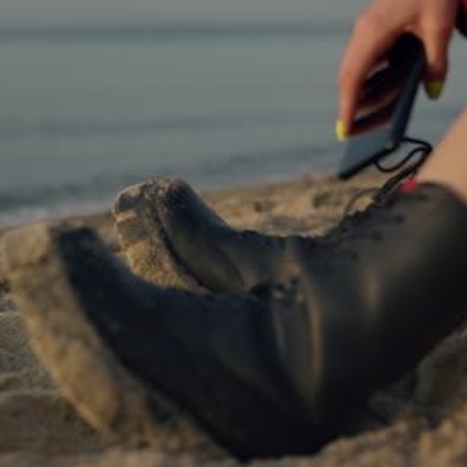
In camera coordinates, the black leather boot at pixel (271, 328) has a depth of eighty-three centimetres.
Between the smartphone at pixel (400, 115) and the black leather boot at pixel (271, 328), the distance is twenty centimetres.
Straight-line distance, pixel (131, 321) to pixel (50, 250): eight centimetres.
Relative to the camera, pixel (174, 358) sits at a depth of eighty-two centimetres.
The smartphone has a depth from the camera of eighty-eight centimetres.
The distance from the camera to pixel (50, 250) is eighty-three centimetres.
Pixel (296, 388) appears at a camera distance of eighty-one centimetres.
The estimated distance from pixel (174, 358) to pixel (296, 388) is nine centimetres.
